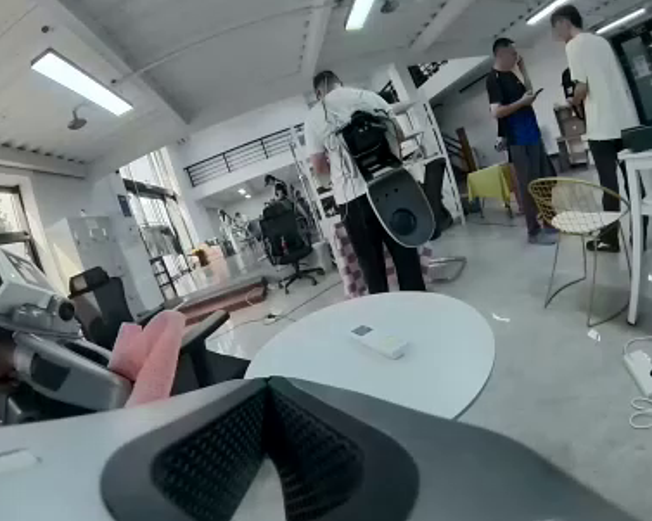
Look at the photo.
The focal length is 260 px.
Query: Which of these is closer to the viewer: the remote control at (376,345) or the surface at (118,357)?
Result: surface at (118,357)
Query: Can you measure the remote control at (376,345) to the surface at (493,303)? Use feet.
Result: 5.3
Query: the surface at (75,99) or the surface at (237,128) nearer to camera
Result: surface at (75,99)
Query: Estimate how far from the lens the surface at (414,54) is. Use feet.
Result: 12.2
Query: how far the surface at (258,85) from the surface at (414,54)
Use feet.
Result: 8.8
